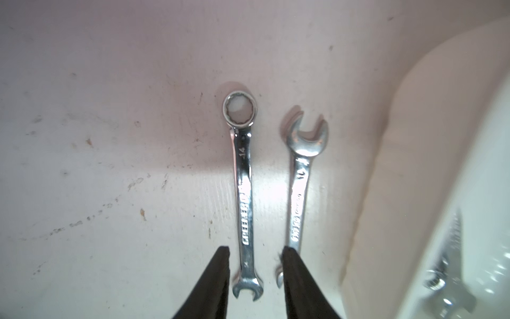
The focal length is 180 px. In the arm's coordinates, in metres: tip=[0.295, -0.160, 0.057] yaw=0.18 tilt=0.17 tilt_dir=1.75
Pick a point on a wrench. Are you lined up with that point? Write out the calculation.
Wrench: pixel (248, 280)
Where the gripper would land: (255, 205)
Offset right in the picture ≈ -0.006 m
Offset up in the picture ≈ -0.073 m
Picture right, in the arm's axes = (cos(yaw), sin(yaw)) = (cos(0.18), sin(0.18)) = (0.984, 0.179)
Picture up, in the arm's axes = (-sin(yaw), cos(yaw)) = (-0.179, 0.984)
Move = offset right × picture right + offset up × picture up = -0.006 × (0.984, 0.179) + (-0.073) × (-0.179, 0.984) = (0.007, -0.073) m
Target = tip + move = (0.295, -0.160) + (0.007, -0.073) = (0.302, -0.233) m
Distance to move = √(0.007² + (-0.073)²) = 0.073 m
Lined up (within 0.02 m)? 0.073 ≥ 0.02, so no
